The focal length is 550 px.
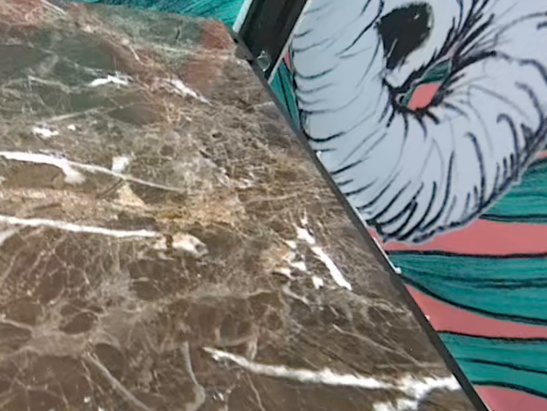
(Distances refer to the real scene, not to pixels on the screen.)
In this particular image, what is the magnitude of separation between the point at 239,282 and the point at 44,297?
0.091 metres

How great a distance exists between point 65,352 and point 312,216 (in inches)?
6.41

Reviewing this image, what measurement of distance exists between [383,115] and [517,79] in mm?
79

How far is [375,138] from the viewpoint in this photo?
0.409 meters

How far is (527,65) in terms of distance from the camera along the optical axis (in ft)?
1.112

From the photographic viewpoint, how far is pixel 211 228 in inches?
10.81

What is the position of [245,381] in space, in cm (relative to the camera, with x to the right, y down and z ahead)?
(-1.1, 6.5, 21.9)

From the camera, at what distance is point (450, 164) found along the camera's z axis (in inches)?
14.47

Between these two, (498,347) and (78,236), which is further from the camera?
(498,347)

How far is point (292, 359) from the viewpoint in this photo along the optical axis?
23.8 centimetres

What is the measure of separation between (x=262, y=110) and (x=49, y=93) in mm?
137

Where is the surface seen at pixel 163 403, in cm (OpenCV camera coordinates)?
(-3.9, 6.7, 19.4)

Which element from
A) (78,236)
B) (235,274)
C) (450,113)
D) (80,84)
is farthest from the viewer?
(450,113)

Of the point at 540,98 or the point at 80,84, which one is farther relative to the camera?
the point at 540,98

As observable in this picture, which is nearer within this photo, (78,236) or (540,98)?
(78,236)

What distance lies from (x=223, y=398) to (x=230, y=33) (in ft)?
0.948

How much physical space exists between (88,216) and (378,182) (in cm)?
21.8

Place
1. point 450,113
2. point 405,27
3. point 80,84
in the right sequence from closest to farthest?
point 80,84, point 450,113, point 405,27

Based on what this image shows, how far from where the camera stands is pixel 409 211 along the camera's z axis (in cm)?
38.7

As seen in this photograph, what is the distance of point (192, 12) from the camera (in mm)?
464

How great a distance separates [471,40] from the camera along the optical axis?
0.362 metres

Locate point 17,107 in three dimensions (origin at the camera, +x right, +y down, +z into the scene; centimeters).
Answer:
(-13.2, -5.0, 27.4)

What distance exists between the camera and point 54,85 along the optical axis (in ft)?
0.983
